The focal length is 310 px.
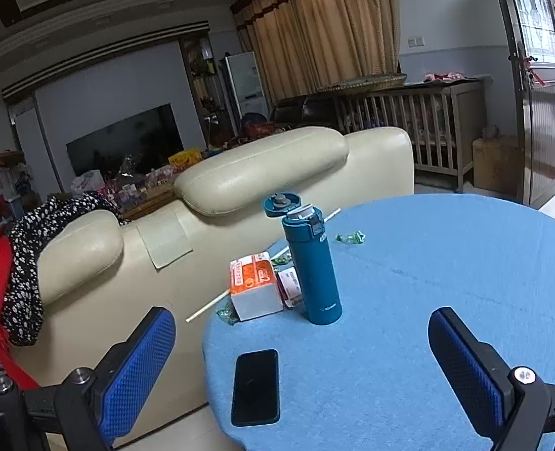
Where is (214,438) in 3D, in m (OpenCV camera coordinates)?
(-0.239, 0.760, 0.911)

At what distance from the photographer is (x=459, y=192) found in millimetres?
2084

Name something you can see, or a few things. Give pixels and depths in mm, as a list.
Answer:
- crumpled green candy wrapper (351, 237): 780 mm
- round blue-clothed table (477, 280): 504 mm
- tall teal flask (311, 267): 491 mm

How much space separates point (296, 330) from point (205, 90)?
4.877m

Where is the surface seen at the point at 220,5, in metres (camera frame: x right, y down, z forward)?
(-1.049, -3.732, 4.285)

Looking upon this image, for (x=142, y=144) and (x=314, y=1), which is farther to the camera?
(x=142, y=144)

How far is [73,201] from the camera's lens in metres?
0.690

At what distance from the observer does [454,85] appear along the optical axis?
177.7 cm

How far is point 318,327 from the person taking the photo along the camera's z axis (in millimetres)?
534

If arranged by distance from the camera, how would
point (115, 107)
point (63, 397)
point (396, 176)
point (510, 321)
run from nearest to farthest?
1. point (63, 397)
2. point (510, 321)
3. point (396, 176)
4. point (115, 107)

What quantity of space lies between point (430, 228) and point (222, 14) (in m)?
5.275

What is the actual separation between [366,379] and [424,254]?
1.120ft

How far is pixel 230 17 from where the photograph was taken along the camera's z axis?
4.437 m

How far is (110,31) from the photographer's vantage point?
3.415 meters

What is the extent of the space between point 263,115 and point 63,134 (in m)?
3.082

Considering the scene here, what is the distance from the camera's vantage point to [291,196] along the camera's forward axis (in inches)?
21.09

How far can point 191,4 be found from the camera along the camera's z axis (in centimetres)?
387.1

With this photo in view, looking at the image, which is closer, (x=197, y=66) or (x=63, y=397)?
(x=63, y=397)
